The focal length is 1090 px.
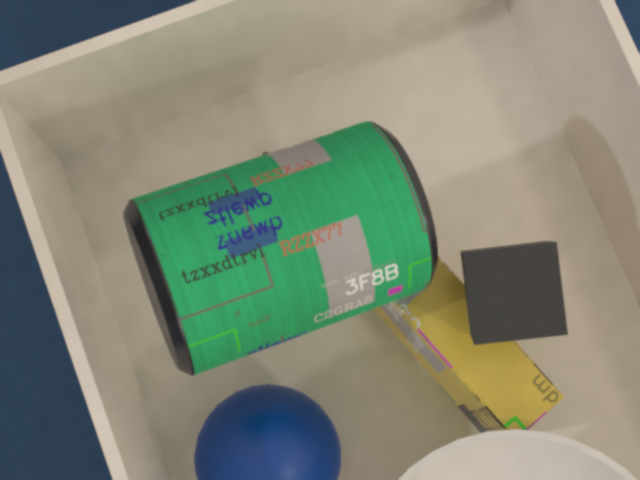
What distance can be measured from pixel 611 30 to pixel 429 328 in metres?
0.15

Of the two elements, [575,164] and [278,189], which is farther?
[575,164]

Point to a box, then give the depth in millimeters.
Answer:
(464, 367), 470 millimeters

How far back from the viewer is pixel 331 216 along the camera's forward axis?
409 mm

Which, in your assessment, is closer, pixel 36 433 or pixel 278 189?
pixel 278 189

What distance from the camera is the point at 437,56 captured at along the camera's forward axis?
0.57 metres

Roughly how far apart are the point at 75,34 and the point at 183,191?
0.20m

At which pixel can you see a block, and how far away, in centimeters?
(514, 292), 43.3 centimeters

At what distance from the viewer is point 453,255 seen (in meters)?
0.55

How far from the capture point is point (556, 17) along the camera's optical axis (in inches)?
20.19

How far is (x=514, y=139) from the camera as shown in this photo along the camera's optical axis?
0.57 m

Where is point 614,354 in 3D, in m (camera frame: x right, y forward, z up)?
(0.147, 0.545, -0.057)

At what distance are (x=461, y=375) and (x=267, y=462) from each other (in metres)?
0.09

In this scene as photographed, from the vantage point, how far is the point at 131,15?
0.58 meters

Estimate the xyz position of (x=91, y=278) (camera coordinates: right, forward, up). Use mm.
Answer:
(-109, 519, -18)

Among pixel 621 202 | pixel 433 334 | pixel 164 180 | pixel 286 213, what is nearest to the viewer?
pixel 286 213

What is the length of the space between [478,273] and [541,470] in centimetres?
9.9

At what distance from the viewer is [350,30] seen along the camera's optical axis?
54.0cm

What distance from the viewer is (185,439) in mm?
537
